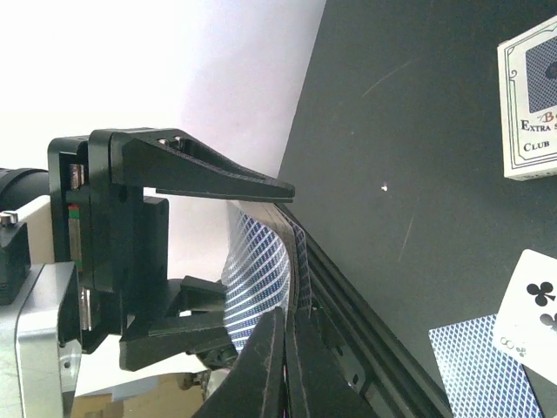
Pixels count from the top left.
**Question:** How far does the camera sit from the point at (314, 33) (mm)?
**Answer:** 560

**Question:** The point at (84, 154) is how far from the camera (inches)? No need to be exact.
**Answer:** 6

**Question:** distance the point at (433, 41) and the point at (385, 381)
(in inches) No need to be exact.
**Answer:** 12

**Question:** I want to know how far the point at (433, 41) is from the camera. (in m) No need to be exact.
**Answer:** 0.30

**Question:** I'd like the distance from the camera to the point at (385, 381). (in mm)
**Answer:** 308

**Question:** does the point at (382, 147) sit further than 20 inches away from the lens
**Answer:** No

